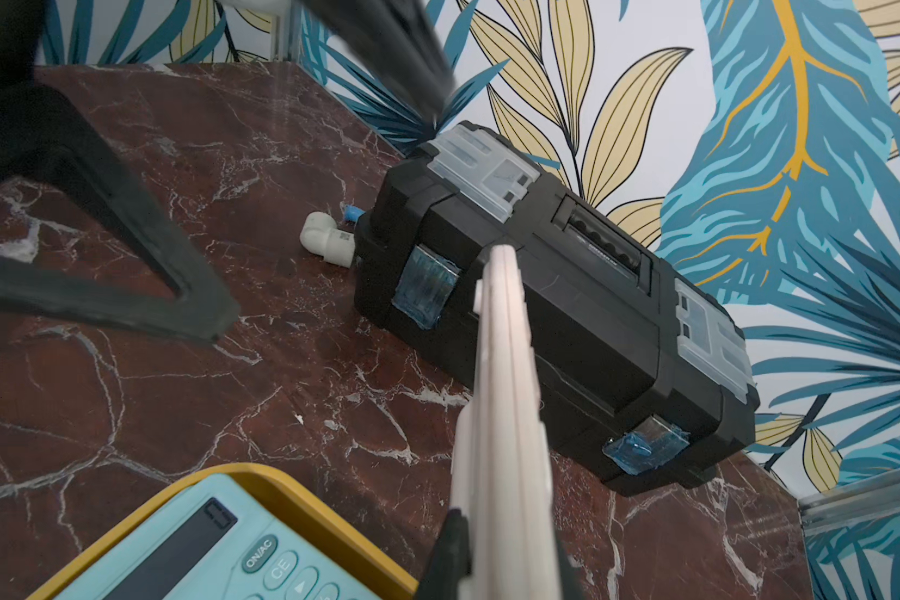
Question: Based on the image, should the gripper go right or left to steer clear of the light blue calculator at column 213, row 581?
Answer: Right.

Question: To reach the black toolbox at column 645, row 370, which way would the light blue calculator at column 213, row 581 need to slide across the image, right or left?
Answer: Right.

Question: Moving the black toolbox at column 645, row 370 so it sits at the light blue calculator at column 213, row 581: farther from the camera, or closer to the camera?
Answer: Closer.

